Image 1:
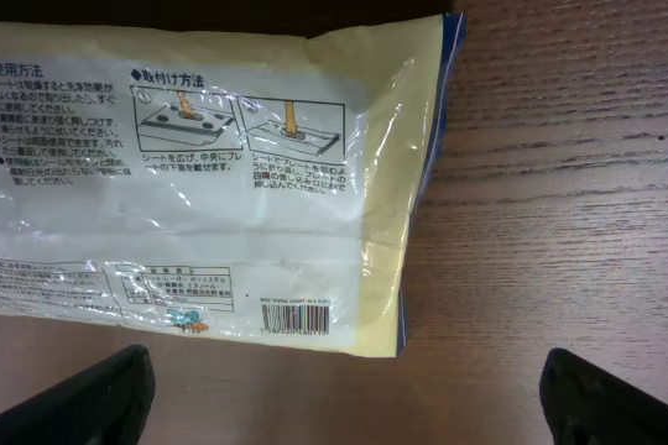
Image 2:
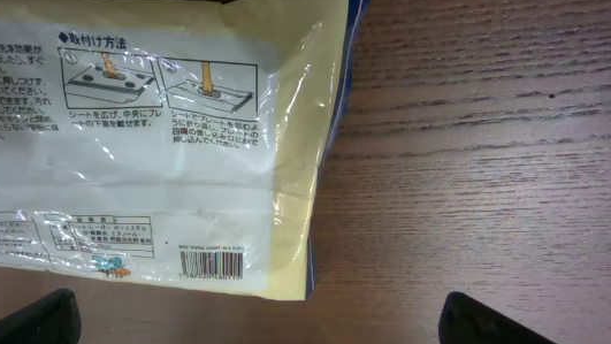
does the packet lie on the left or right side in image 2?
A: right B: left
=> B
